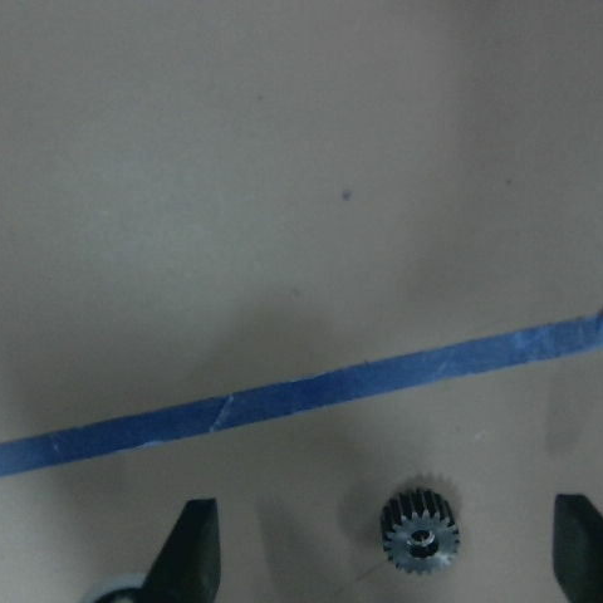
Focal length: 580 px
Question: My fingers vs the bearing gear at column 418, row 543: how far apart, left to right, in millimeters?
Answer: 11 millimeters to the right.

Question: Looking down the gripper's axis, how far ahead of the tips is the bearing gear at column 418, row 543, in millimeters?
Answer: About 7 millimeters.

